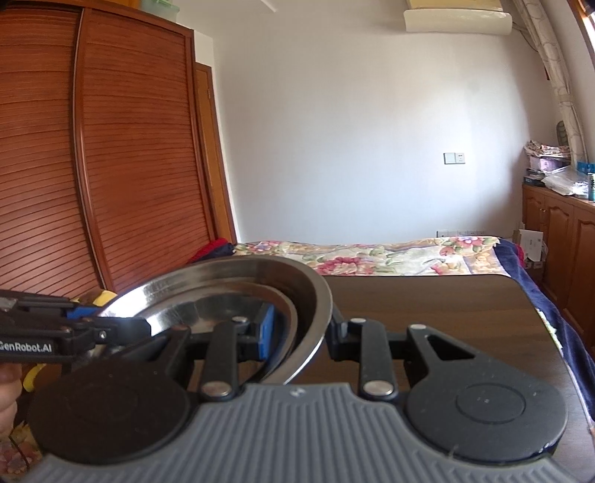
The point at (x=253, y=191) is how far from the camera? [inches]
93.8 inches.
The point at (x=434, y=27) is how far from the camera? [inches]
53.7 inches.
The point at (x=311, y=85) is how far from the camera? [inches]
75.8 inches.
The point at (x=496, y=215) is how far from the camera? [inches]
67.2 inches.
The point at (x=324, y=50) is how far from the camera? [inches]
70.6 inches.
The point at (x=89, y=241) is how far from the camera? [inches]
31.5 inches.
